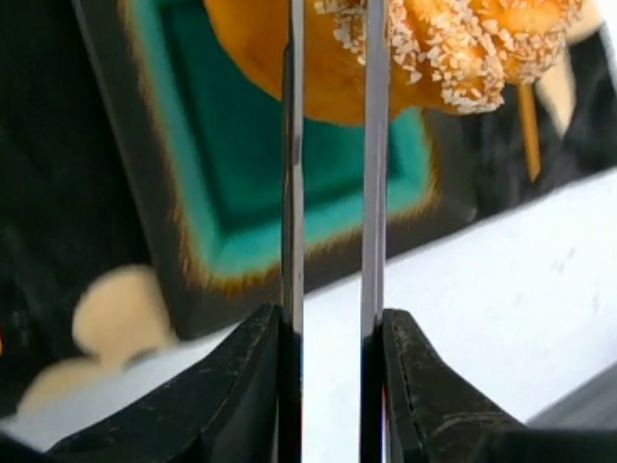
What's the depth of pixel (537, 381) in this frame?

19.1 inches.

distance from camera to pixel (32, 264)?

12.1 inches.

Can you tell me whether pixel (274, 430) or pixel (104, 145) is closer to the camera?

Pixel (274, 430).

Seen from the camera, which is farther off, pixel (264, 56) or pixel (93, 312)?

Pixel (93, 312).

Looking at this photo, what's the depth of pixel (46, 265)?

12.2 inches.

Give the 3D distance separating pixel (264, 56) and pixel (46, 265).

6.0 inches.

